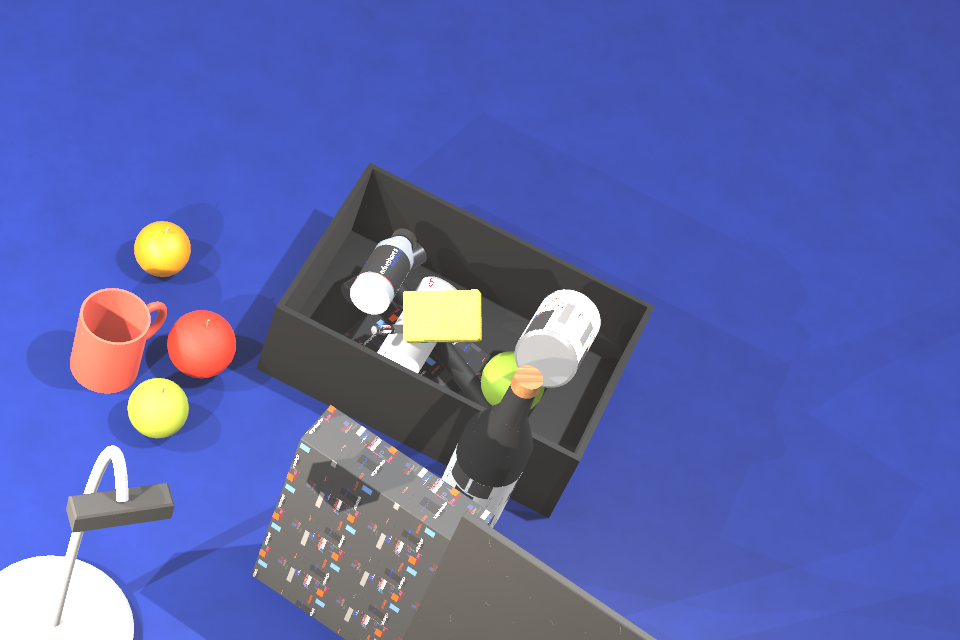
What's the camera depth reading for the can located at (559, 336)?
2.46 metres

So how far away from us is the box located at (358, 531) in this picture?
2.23 metres

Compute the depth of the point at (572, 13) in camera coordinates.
3.06 metres

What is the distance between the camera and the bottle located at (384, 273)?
2.53 metres

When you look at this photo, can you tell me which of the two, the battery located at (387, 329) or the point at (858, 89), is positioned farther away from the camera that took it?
the point at (858, 89)

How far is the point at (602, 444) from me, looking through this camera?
2.62 metres

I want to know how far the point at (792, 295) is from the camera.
2.85 metres

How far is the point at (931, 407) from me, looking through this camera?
2.80 metres

